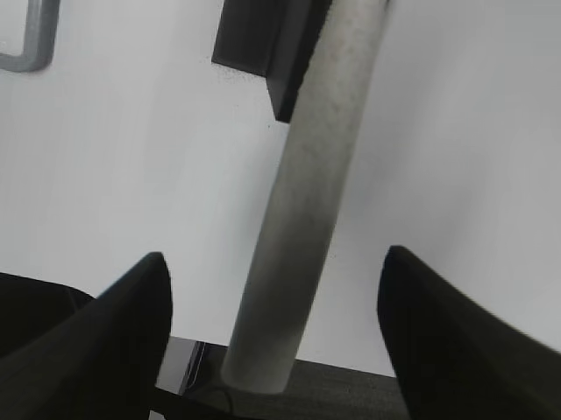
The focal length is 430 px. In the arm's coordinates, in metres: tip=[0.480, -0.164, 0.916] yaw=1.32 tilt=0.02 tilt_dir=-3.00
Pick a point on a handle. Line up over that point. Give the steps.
Handle: pixel (324, 157)
Where the gripper would land: (278, 284)
Offset right in the image ≈ 0.012 m
Offset up in the image ≈ 0.038 m
Image right, in the arm's axes = (cos(yaw), sin(yaw)) = (cos(1.32), sin(1.32)) = (0.248, 0.969)
Image up, in the arm's axes = (-sin(yaw), cos(yaw)) = (-0.969, 0.248)
Move = offset right * image right + offset up * image up = 0.012 * (0.248, 0.969) + 0.038 * (-0.969, 0.248) = (-0.034, 0.021) m
Goal = tip + move = (0.480, -0.164) + (-0.034, 0.021) = (0.446, -0.143) m
Length of the move = sqrt((-0.034)^2 + 0.021^2) = 0.040 m
Lined up before the move (within 0.02 m)? 0.040 >= 0.02, so no
